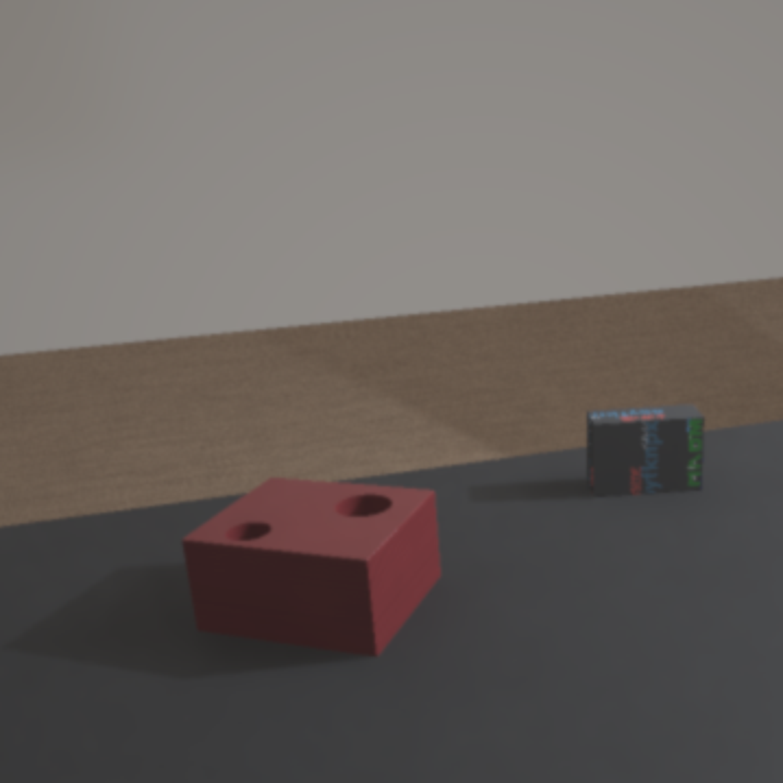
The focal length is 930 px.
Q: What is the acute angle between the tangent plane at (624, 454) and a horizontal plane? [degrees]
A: 90
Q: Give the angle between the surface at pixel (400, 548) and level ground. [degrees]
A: 90
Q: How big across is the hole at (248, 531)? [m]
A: 0.027
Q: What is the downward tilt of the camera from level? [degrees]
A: 16
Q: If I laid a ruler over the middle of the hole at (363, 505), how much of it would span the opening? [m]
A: 0.036
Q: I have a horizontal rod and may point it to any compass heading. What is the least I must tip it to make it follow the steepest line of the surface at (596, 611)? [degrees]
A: 0
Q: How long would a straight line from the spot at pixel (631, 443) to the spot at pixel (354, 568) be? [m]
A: 0.281
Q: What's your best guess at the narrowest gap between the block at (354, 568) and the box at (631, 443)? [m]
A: 0.165
